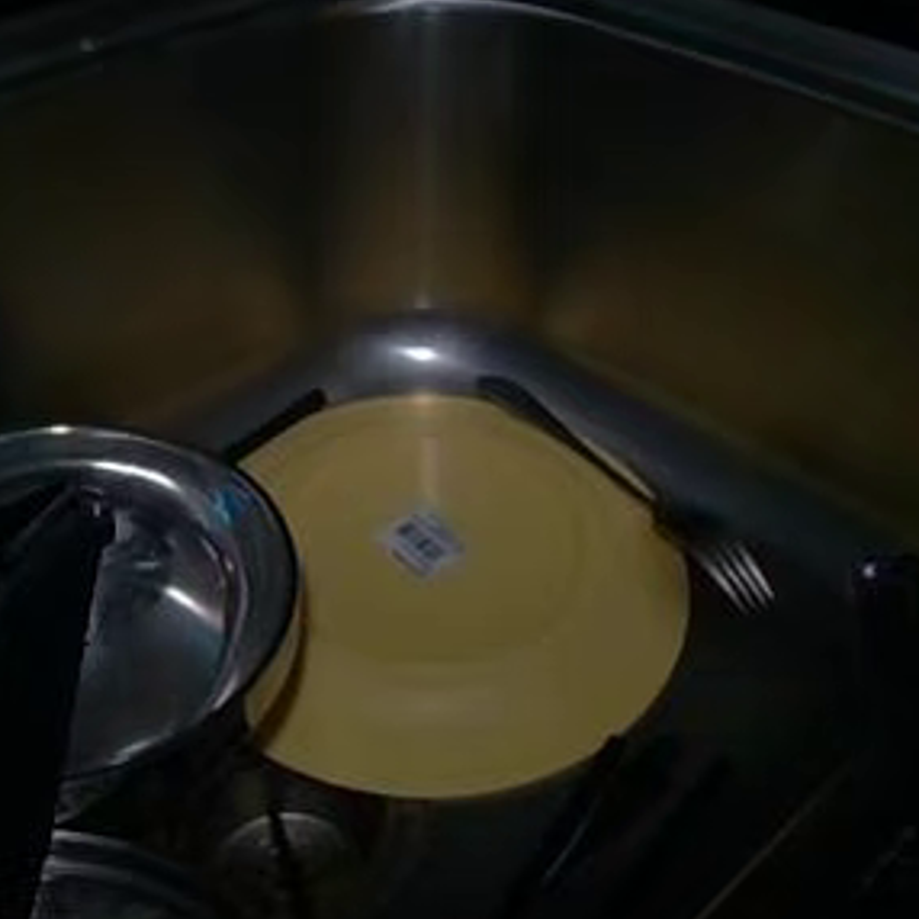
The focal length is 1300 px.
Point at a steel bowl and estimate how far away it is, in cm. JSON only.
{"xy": [191, 615], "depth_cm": 44.7}
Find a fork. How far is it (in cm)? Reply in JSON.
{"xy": [692, 531], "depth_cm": 53.1}
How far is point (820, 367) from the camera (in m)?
0.500
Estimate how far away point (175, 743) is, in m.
0.416
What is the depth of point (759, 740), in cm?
45.8
